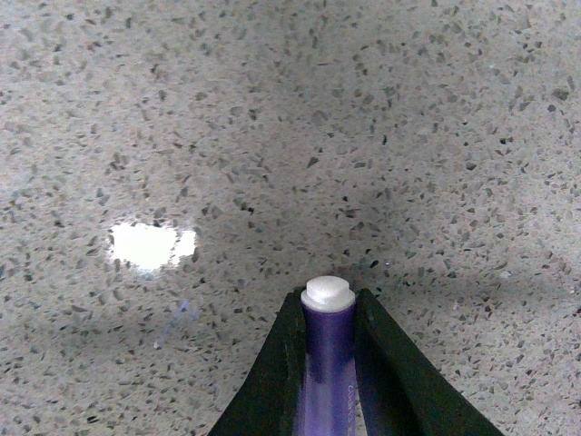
### Estimate the distance from the camera to the surface at 500,312.
(A) 6.7 cm (B) 11.5 cm
(B)

### How far away does the surface at 160,189 sit from the point where this was shot?
(A) 15.3 cm (B) 9.6 cm
(B)

### depth from camera for the surface at 118,262
(A) 9.8 cm (B) 15.2 cm
(A)

